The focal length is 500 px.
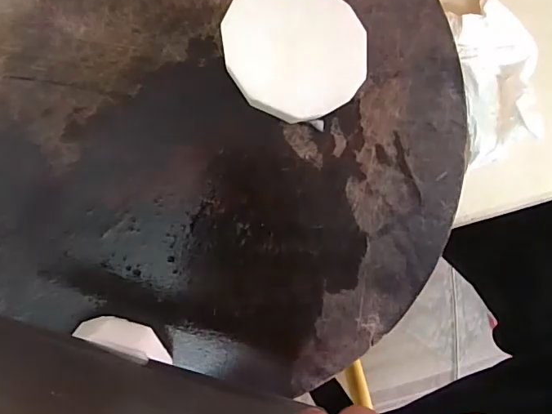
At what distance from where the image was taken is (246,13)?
0.621 feet

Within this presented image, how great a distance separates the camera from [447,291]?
793mm

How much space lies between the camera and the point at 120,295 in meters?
0.230

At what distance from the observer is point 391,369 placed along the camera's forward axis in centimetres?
79.7

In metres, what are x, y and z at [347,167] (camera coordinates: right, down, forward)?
(0.034, -0.018, 0.236)

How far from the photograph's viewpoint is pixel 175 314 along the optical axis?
23.5cm

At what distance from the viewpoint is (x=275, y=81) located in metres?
0.194

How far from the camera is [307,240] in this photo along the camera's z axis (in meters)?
0.238

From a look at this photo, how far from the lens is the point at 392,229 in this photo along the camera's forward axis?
0.241 m

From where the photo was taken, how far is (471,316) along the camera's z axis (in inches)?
31.84
